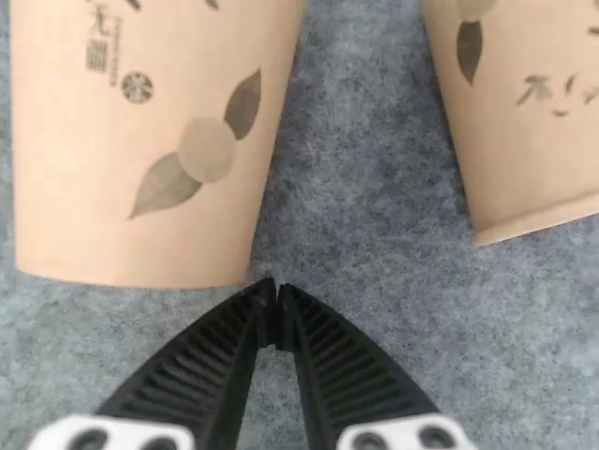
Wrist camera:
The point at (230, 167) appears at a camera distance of 95 millimeters.
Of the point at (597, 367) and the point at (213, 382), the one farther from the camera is the point at (597, 367).
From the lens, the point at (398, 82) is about 146 millimeters away.
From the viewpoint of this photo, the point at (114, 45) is 80 millimeters away.
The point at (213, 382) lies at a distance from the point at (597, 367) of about 130 millimeters.
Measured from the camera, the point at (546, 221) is 92 millimeters away.
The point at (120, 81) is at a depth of 82 millimeters.
